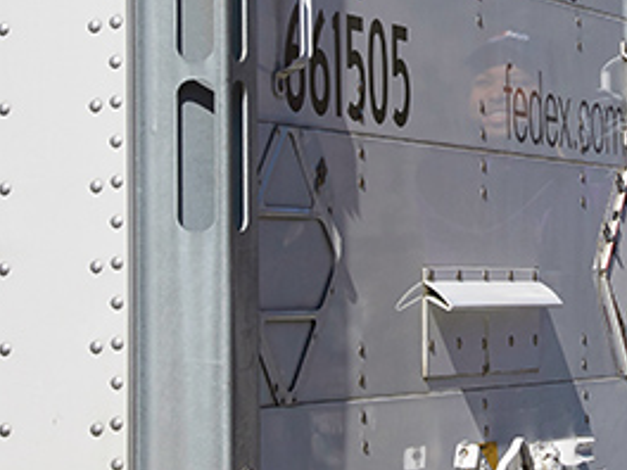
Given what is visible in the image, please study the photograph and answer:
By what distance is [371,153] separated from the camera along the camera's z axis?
11.8 feet

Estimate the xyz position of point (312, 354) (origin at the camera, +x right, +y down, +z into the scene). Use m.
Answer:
(0.00, 0.17, 3.40)

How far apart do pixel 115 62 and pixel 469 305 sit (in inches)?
40.6

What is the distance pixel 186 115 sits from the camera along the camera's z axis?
2.97 meters

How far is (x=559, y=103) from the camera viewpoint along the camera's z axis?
427 cm

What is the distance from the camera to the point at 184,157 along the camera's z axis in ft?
9.70

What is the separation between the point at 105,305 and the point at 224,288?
0.14 meters

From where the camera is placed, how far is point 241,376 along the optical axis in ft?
10.2

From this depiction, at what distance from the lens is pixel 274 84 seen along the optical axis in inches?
130

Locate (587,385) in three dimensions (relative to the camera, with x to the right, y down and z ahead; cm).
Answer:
(50, 28, 435)

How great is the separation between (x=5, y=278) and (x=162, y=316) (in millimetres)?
215

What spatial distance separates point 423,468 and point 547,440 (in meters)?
0.49

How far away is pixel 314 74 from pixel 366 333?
1.32ft

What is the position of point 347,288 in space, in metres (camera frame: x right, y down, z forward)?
(0.05, 0.08, 3.51)

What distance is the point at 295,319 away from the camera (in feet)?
11.0

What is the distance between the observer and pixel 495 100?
4.01 m

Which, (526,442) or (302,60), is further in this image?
(526,442)

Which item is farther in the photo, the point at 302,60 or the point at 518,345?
the point at 518,345

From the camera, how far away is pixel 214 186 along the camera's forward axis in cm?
297

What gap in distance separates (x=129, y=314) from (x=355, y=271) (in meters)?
0.68
